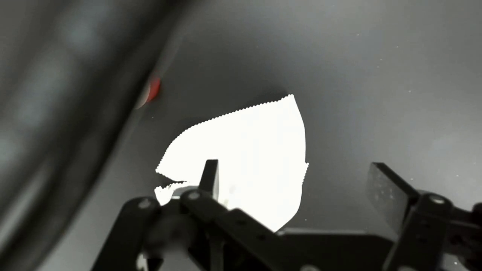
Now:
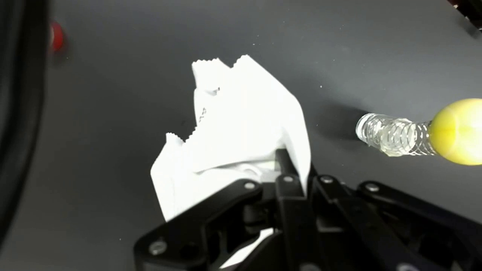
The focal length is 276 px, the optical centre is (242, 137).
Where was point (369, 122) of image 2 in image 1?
out of view
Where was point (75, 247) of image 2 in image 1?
out of view
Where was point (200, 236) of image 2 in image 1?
on the gripper
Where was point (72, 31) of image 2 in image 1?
[173, 87]
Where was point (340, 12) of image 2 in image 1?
out of view
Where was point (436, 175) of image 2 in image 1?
out of view
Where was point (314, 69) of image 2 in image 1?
hidden
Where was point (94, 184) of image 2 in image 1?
hidden
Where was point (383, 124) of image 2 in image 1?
out of view
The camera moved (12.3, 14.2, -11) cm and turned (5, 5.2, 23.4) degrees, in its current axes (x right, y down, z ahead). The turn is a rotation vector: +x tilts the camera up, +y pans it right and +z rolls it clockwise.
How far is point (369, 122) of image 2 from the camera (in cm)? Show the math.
Same point in image 1: out of view, so can't triangulate
Estimated depth ≈ 42.8 cm
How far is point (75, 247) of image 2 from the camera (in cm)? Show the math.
Same point in image 1: out of view, so can't triangulate
Estimated depth ≈ 42.1 cm
